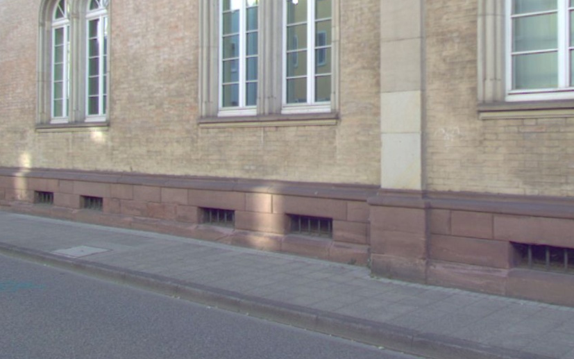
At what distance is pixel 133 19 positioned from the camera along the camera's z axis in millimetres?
11668

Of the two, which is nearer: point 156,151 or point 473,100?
point 473,100

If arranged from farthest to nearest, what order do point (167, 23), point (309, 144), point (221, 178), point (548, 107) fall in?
1. point (167, 23)
2. point (221, 178)
3. point (309, 144)
4. point (548, 107)

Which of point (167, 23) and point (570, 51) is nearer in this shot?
point (570, 51)

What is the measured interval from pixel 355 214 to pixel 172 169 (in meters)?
3.80

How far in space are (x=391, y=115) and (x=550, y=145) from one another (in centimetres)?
178

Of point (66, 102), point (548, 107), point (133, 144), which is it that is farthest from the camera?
point (66, 102)

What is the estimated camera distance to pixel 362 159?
831 centimetres

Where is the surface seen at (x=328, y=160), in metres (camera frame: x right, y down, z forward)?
(0.53, -0.24, 8.67)

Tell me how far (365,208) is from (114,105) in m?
5.86

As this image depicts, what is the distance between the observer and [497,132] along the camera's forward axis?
671cm

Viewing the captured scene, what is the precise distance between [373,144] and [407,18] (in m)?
1.57

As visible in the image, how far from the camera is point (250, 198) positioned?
31.5ft

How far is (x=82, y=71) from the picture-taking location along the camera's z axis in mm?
13195

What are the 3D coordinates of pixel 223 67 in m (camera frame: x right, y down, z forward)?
(-0.97, -1.66, 10.42)

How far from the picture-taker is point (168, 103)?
11.0 metres

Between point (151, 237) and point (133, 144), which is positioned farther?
point (133, 144)

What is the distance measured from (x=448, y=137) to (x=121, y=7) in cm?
710

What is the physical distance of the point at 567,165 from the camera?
622 cm

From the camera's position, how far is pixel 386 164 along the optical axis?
8.05 m

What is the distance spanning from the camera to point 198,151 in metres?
10.5

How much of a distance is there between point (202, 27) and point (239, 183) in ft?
7.93

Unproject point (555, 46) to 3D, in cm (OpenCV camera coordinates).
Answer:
(277, -132, 695)
